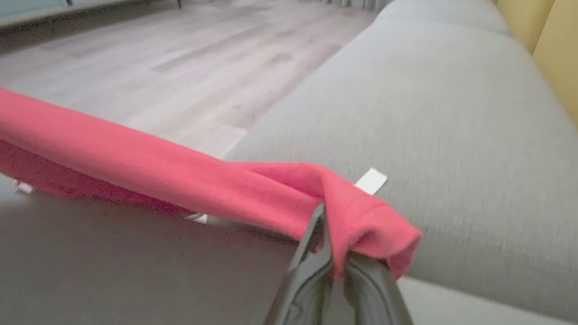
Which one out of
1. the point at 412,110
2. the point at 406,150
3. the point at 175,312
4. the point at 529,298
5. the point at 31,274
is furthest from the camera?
the point at 412,110

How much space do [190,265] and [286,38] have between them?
2.156 meters

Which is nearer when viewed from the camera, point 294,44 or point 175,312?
point 175,312

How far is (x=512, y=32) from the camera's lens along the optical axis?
1211mm

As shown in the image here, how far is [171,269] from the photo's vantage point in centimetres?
24.1

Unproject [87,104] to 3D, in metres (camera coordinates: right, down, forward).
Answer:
(-0.754, -0.214, 1.353)

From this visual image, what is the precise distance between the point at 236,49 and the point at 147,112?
0.847m

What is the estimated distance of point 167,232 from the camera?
271mm

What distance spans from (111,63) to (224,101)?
0.723 metres

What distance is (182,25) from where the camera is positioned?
2.372 metres

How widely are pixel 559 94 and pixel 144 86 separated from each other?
150.4 cm

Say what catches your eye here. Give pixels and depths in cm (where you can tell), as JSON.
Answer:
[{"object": "garment", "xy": [130, 161]}, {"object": "grey sofa seat", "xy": [455, 120], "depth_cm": 48.2}, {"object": "small white tag", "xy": [372, 180]}]

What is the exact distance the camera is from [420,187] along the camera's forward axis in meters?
0.373

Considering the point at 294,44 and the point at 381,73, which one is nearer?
the point at 381,73

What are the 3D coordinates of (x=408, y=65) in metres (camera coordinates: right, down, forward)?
(0.256, -0.209, 0.684)

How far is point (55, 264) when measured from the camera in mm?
246

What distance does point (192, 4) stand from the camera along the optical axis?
2.944m

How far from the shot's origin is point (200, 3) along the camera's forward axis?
3.007 meters
